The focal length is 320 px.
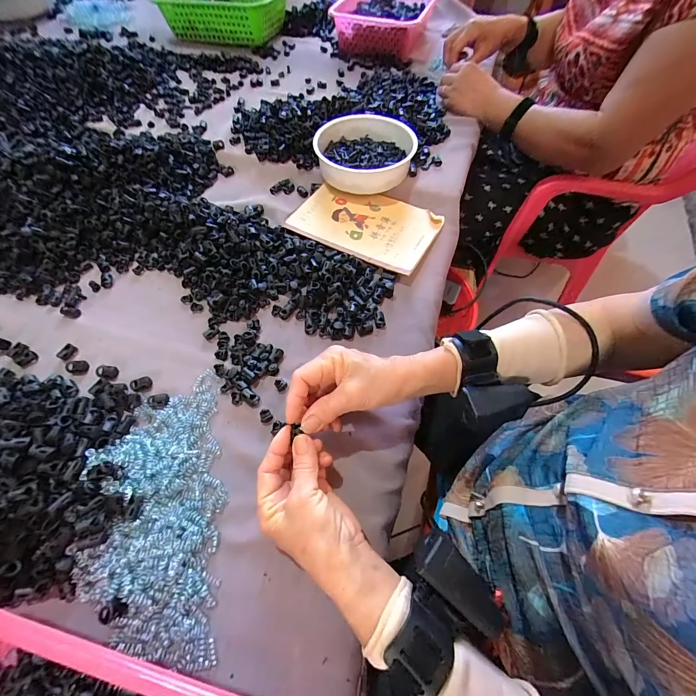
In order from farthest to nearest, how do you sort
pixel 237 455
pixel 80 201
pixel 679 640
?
pixel 80 201 > pixel 237 455 > pixel 679 640

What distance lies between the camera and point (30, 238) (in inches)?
17.18

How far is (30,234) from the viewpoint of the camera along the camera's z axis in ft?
1.432

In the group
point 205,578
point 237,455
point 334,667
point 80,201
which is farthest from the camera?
point 80,201

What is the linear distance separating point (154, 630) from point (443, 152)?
0.741 metres

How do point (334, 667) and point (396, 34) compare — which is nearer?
point (334, 667)

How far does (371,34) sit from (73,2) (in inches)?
34.95

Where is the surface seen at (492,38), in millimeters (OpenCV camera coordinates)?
(301, -646, 664)

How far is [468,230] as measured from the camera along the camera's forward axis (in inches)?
29.16

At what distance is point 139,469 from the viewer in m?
0.307

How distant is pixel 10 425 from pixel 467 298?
0.698m

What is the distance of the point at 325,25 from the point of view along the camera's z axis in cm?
85.8

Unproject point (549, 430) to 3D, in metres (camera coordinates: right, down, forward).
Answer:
(0.190, 0.078, 0.302)

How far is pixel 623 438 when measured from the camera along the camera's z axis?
22.7cm

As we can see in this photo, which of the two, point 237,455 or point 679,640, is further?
point 237,455

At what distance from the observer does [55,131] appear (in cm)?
57.0

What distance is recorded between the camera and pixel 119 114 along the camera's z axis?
2.034 feet

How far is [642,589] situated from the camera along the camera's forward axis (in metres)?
0.169

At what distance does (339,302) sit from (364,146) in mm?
306

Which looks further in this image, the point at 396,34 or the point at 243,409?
the point at 396,34

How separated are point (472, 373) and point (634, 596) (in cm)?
17.5

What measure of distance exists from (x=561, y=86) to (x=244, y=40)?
727 mm

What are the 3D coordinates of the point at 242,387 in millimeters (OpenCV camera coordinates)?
(-117, 44, 354)
